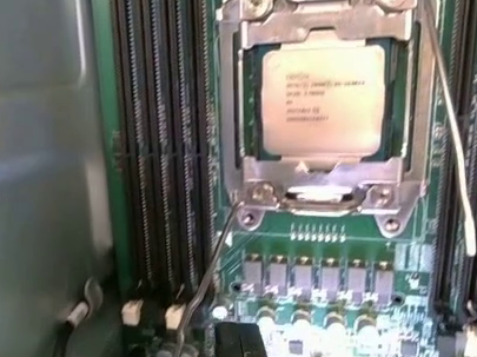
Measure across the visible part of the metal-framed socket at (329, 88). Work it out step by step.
Real size: about 7.6 cm
Opposite edges: (219, 88), (432, 88)
Size in pixels = 432 - 219 = 213 px
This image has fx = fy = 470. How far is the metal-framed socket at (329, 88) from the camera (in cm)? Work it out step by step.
Depth = focal length * real size / size in pixels = 470 * 7.6 / 213 = 16.8 cm
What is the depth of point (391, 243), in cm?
18.0
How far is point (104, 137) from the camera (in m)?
0.200
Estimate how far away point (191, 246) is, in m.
0.202
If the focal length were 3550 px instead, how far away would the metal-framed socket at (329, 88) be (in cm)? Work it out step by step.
Depth = focal length * real size / size in pixels = 3550 * 7.6 / 213 = 126.7 cm
